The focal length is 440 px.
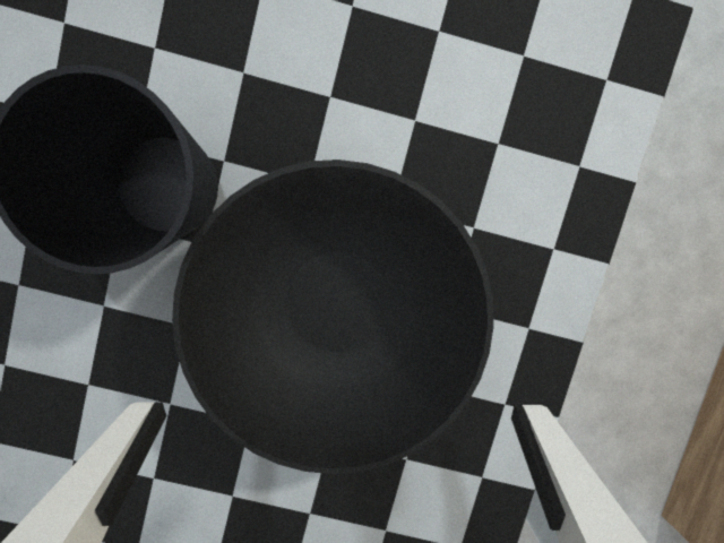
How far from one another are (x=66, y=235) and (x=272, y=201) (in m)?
0.095

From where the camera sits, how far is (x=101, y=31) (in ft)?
0.811

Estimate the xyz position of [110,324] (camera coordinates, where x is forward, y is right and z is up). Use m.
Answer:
(0.268, -0.152, -0.032)

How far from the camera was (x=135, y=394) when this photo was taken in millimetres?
273

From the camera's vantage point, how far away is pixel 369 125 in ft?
0.843

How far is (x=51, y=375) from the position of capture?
27.1cm

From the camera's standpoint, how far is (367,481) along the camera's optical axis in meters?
0.284

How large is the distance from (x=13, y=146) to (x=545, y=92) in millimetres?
269

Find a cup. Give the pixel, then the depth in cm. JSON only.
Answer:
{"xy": [98, 171], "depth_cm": 23.8}

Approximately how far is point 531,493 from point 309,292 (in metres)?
0.195

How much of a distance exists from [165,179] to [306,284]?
10.0cm

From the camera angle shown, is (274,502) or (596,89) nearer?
(596,89)

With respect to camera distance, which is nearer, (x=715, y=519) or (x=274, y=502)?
(x=274, y=502)

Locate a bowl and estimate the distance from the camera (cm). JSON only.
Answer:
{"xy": [333, 317], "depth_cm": 26.6}

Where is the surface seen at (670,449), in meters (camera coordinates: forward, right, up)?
(1.045, 0.727, -0.420)

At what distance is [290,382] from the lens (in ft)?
0.850

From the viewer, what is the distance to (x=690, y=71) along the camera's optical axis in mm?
940

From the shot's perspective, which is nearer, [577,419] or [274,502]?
[274,502]

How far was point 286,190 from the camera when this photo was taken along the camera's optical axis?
0.224m
